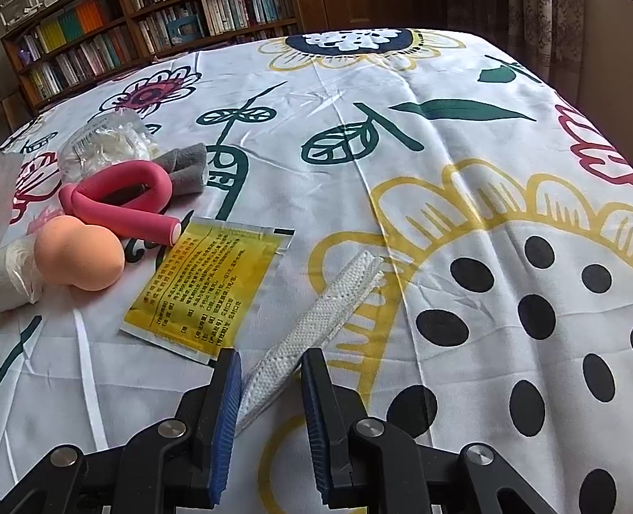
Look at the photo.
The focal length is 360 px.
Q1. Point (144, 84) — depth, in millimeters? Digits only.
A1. 399

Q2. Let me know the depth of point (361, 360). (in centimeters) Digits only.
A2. 12.8

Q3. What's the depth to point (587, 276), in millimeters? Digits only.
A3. 136

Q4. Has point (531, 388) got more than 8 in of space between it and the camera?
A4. Nope

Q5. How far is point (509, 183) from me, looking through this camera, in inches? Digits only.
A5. 7.1

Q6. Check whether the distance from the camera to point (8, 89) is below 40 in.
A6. Nope

